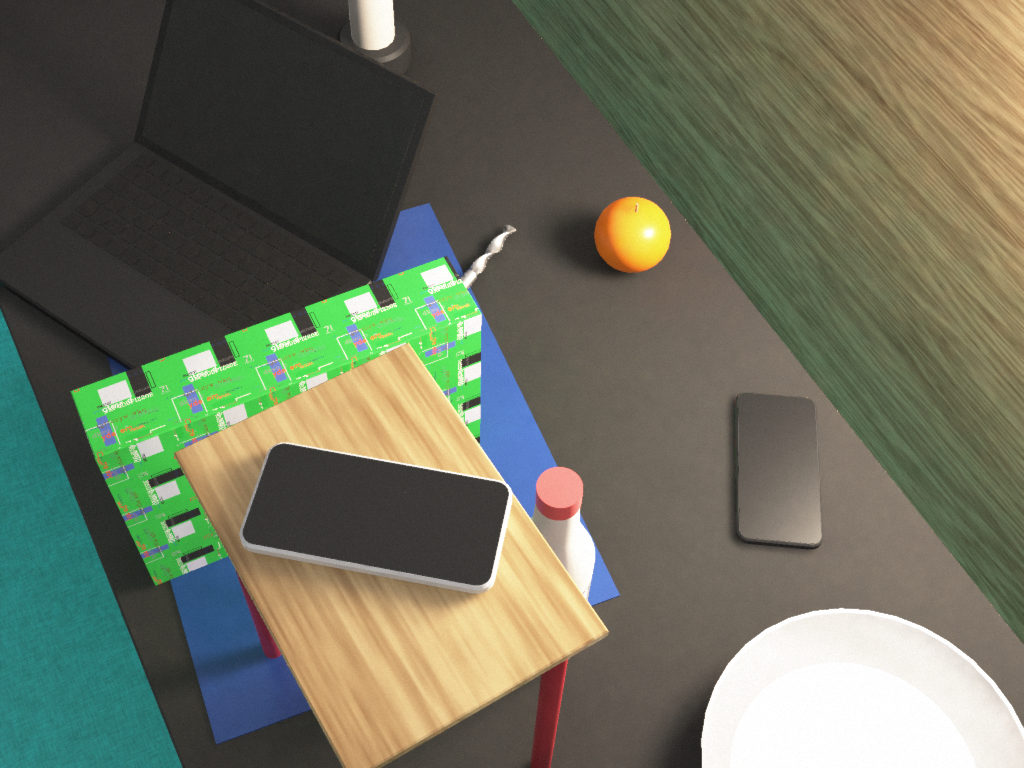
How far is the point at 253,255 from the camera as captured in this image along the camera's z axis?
1.20 metres

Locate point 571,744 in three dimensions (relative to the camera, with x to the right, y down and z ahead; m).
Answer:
(0.045, 0.270, 0.965)

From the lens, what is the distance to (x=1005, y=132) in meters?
1.12

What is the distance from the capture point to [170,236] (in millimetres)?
1211

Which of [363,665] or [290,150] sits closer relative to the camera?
[363,665]

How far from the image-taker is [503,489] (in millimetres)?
756

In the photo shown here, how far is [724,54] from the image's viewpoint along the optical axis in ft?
4.84

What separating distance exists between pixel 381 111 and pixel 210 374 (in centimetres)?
34.8

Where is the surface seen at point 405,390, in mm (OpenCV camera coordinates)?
(-66, 4, 803)

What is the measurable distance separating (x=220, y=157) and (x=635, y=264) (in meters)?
0.41

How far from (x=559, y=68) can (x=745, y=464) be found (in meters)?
0.51

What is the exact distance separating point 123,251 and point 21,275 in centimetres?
9.3

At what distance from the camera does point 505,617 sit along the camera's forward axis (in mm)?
720

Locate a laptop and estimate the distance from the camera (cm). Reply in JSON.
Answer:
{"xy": [229, 187], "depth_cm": 123.9}

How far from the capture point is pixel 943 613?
1.03 metres

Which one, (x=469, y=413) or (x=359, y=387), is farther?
(x=469, y=413)

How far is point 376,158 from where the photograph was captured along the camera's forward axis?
1153 mm

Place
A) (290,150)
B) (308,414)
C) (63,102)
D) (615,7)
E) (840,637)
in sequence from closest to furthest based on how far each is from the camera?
(308,414) → (840,637) → (290,150) → (63,102) → (615,7)
